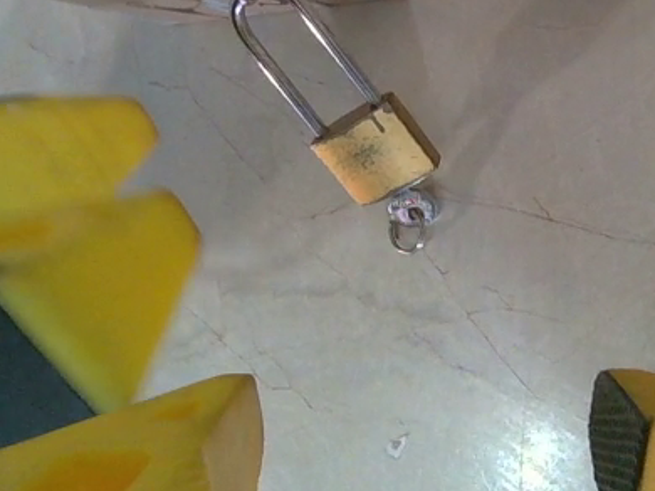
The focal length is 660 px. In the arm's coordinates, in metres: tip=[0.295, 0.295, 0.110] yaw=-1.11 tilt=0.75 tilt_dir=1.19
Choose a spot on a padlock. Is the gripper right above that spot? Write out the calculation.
Padlock: pixel (377, 150)
Spot straight below the gripper: (619, 314)
Offset right in the picture ≈ -0.061 m
Offset up in the picture ≈ 0.045 m
Picture right, in the arm's axes = (cos(yaw), sin(yaw)) = (cos(-1.11), sin(-1.11)) = (0.445, -0.896)
Picture up, in the arm's axes = (-sin(yaw), cos(yaw)) = (0.896, 0.445)
Move = offset right · picture right + offset up · picture up = -0.061 · (0.445, -0.896) + 0.045 · (0.896, 0.445) = (0.013, 0.075) m
Goal = tip + move = (0.295, 0.295) + (0.013, 0.075) = (0.308, 0.370) m
Length of the move = √(0.013² + 0.075²) = 0.076 m
Lined up (within 0.02 m)? 0.076 ≥ 0.02, so no
